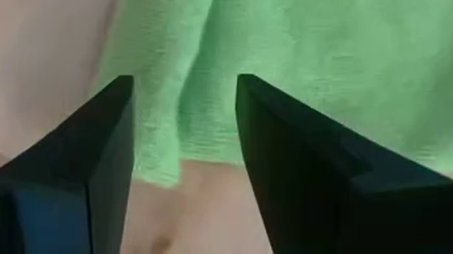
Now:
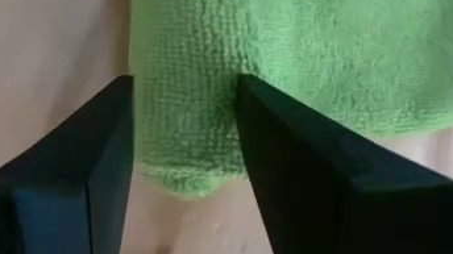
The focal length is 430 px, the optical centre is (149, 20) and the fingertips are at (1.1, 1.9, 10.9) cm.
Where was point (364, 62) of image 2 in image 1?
[358, 99]
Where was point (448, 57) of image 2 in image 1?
[452, 103]
